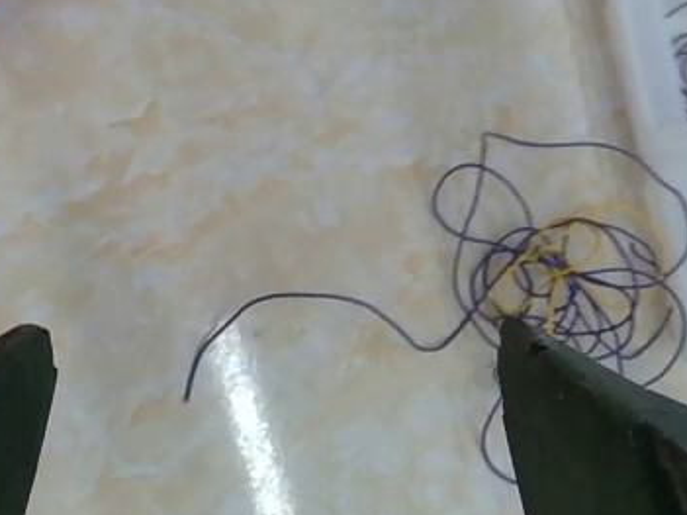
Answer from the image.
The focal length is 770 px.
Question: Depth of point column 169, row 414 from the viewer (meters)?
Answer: About 0.326 m from the camera.

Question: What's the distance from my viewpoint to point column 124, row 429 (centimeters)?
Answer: About 31.5 cm from the camera.

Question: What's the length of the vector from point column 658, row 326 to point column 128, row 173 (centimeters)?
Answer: About 33.0 cm apart.

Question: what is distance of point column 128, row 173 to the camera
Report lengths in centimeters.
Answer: 33.6 cm.

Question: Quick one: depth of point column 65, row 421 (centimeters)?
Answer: Approximately 30.4 cm.

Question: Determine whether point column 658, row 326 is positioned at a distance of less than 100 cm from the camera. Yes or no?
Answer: yes

